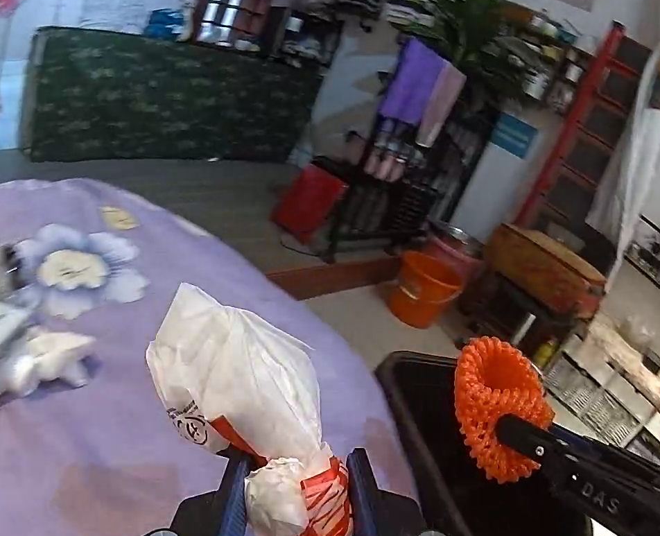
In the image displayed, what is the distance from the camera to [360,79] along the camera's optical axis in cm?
280.7

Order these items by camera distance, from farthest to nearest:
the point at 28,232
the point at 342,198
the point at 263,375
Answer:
the point at 342,198 → the point at 28,232 → the point at 263,375

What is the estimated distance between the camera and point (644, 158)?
154.2 cm

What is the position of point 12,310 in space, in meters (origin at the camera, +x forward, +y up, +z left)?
(0.220, -0.017, 0.205)

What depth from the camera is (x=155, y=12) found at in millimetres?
2216

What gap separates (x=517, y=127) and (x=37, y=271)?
2.427 m

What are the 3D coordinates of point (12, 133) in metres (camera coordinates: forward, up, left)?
(1.974, 0.939, 1.862)

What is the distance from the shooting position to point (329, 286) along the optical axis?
186.1 cm

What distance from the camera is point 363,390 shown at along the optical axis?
1.079 ft

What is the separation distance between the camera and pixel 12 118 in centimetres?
193.1

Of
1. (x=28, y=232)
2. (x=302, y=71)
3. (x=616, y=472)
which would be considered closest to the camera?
(x=616, y=472)

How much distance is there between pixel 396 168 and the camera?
181.6 cm

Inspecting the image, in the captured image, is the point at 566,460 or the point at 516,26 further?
the point at 516,26

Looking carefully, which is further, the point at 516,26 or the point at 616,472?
the point at 516,26

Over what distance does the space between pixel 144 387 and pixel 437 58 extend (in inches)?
65.31

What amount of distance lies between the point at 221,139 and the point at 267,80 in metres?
0.508

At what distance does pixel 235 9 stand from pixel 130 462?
3.105m

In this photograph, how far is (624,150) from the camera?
1.598 metres

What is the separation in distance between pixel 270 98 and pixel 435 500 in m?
2.822

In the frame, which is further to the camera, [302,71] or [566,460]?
[302,71]

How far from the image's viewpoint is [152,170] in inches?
84.57

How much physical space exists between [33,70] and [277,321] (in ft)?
7.588

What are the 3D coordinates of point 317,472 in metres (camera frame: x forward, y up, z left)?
(0.100, -0.052, 0.003)
